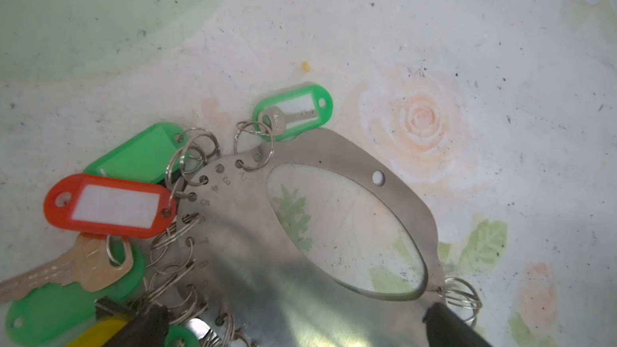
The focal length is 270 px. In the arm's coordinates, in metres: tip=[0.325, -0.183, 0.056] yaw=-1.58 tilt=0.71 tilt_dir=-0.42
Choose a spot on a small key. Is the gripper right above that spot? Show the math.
Small key: at (277, 122)
Where the gripper would land: (266, 292)
Offset right in the image ≈ 0.004 m
Offset up in the image ≈ 0.082 m
Image right, in the arm's axes = (cos(yaw), sin(yaw)) = (cos(-1.58), sin(-1.58)) = (-0.009, -1.000)
Image up, in the arm's axes = (-sin(yaw), cos(yaw)) = (1.000, -0.009)
Move = offset right × image right + offset up × image up = 0.004 × (-0.009, -1.000) + 0.082 × (1.000, -0.009) = (0.082, -0.005) m
Goal = tip + move = (0.325, -0.183) + (0.082, -0.005) = (0.407, -0.188) m
Length of the move = √(0.082² + (-0.005)²) = 0.082 m
Lined up (within 0.02 m)? 0.082 ≥ 0.02, so no
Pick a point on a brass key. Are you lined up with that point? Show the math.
Brass key: at (60, 273)
Where the gripper would land: (266, 292)
Offset right in the image ≈ -0.084 m
Offset up in the image ≈ 0.013 m
Image right, in the arm's axes = (cos(yaw), sin(yaw)) = (cos(-1.58), sin(-1.58)) = (-0.009, -1.000)
Image up, in the arm's axes = (-sin(yaw), cos(yaw)) = (1.000, -0.009)
Move = offset right × image right + offset up × image up = -0.084 × (-0.009, -1.000) + 0.013 × (1.000, -0.009) = (0.014, 0.084) m
Goal = tip + move = (0.325, -0.183) + (0.014, 0.084) = (0.339, -0.099) m
Length of the move = √(0.014² + 0.084²) = 0.085 m
Lined up (within 0.02 m)? 0.085 ≥ 0.02, so no
